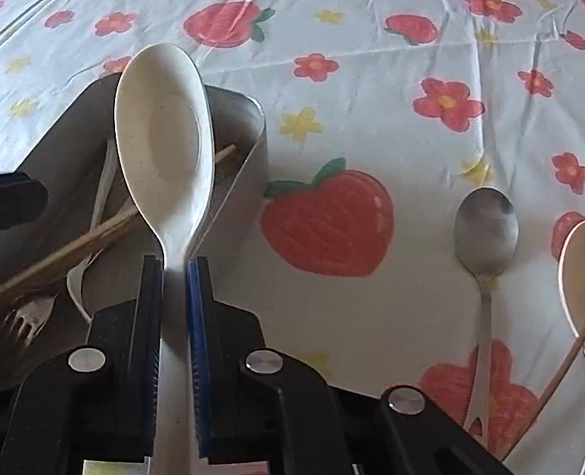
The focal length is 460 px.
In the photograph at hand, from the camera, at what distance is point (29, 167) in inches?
8.93

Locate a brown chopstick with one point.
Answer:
(568, 360)

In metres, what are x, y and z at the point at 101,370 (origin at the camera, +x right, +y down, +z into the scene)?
(-0.033, 0.025, 0.075)

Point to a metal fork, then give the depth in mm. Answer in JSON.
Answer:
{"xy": [27, 315], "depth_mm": 211}

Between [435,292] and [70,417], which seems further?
[435,292]

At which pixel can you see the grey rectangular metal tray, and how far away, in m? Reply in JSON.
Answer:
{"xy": [243, 178], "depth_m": 0.225}

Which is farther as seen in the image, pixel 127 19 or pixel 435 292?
pixel 127 19

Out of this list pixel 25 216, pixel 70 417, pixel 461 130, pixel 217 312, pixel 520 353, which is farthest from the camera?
pixel 461 130

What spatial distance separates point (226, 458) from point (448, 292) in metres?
0.20

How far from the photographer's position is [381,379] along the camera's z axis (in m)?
0.22

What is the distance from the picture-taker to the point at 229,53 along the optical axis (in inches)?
13.96

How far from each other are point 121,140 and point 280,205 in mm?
150

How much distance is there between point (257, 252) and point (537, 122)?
0.24 m

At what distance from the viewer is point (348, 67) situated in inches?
13.52

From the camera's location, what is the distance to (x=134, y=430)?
0.223 ft

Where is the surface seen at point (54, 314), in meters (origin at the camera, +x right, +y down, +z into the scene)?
(-0.129, 0.047, 0.229)

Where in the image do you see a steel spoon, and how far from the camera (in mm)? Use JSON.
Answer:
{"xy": [484, 234], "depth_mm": 251}

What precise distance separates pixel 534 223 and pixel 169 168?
237 mm

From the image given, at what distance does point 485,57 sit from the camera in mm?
353

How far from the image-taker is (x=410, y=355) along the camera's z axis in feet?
0.75

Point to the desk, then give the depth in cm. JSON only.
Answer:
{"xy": [399, 15], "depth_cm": 38.6}

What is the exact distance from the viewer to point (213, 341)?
91 millimetres

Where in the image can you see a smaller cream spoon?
[584,266]
